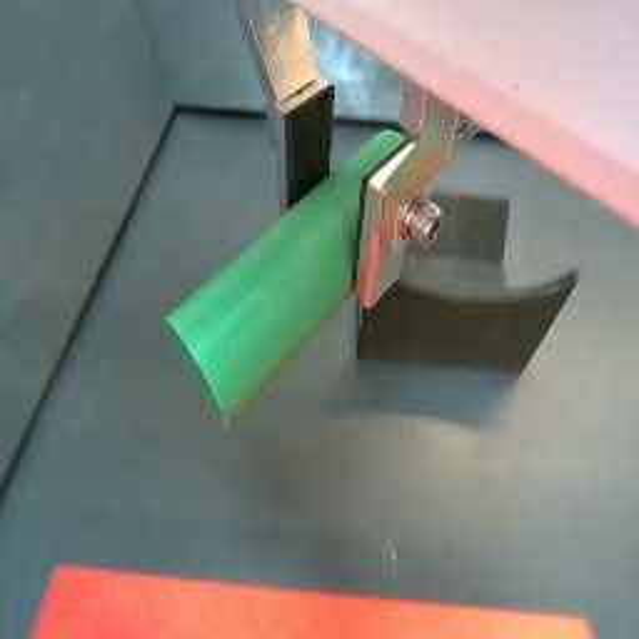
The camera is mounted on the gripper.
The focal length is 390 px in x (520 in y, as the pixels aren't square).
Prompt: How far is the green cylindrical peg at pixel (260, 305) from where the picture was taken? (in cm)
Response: Approximately 13 cm.

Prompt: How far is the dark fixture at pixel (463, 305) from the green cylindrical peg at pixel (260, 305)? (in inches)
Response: Approximately 6 in.

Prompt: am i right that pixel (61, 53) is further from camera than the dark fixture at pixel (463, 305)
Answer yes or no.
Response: Yes.

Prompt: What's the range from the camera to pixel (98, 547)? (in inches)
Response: Approximately 9 in.

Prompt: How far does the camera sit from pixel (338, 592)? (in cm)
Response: Approximately 21 cm.

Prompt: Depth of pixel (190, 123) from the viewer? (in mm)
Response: Approximately 420 mm.

